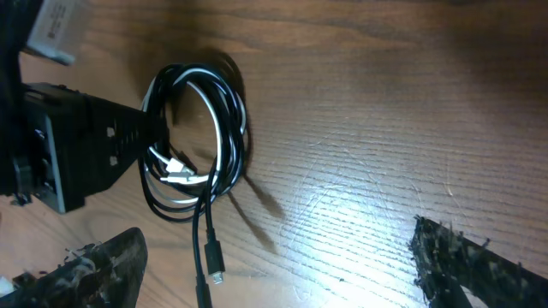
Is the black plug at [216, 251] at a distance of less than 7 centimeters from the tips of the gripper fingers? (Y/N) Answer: N
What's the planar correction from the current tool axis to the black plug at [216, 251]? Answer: 4.1 centimeters to the left, 8.1 centimeters down
